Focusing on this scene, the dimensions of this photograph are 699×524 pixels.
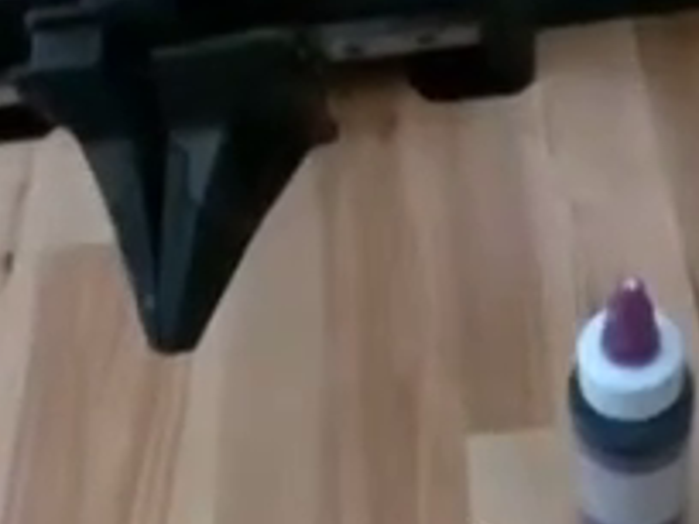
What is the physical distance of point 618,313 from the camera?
26.4 cm

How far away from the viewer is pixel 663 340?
27.3 cm

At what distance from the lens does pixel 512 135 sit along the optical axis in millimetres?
466

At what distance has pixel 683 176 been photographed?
0.43 m

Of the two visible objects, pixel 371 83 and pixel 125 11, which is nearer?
pixel 125 11

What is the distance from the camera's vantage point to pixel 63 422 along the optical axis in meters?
0.42

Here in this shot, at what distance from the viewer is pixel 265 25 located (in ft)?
0.99

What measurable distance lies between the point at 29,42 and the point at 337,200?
15.1cm

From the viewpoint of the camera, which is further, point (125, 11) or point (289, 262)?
point (289, 262)

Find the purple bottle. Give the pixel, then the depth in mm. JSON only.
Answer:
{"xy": [621, 429], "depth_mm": 277}

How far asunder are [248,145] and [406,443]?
0.405ft

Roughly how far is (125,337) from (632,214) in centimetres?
20.0

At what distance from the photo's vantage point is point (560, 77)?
0.48 meters

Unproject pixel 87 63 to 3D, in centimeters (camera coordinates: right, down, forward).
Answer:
(-6.5, -5.0, 30.6)

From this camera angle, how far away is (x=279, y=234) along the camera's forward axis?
458mm

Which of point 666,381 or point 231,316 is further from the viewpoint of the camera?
point 231,316

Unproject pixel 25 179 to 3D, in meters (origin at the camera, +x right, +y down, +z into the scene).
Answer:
(-0.135, -0.033, 0.508)

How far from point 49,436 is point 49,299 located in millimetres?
64
